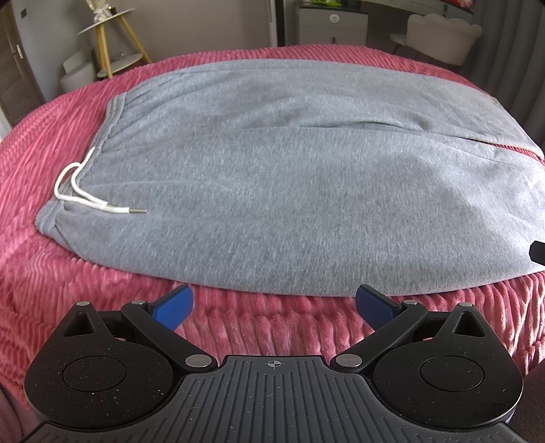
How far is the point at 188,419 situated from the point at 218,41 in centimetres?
223.1

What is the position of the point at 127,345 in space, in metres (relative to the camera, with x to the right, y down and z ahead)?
(-0.045, 0.036, 0.062)

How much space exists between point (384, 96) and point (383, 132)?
14.7 cm

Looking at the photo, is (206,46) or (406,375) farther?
(206,46)

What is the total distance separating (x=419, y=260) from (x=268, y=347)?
0.560ft

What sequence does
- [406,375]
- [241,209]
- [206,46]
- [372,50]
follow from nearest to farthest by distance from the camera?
1. [406,375]
2. [241,209]
3. [372,50]
4. [206,46]

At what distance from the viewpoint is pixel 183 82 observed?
0.413 m

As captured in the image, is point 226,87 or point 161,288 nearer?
point 161,288

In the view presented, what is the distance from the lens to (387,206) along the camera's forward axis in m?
0.268

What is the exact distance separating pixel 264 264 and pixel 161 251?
0.104m

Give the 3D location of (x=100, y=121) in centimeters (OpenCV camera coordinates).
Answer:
(-37.4, -22.6, 42.1)

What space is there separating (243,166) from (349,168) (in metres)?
0.131

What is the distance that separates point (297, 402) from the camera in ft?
0.156

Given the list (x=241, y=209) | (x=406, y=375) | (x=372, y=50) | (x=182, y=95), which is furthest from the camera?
(x=372, y=50)

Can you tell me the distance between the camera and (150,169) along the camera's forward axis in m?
0.298

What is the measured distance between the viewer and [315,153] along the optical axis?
314 millimetres

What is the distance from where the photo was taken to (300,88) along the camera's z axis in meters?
0.402

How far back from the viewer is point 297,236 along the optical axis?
249 mm

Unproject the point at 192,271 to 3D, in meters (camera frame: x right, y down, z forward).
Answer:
(-0.076, 0.042, 0.227)

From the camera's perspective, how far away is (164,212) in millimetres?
266

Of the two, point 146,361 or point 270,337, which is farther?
point 270,337

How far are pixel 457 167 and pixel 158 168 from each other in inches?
16.72

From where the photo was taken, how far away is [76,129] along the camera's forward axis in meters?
0.410
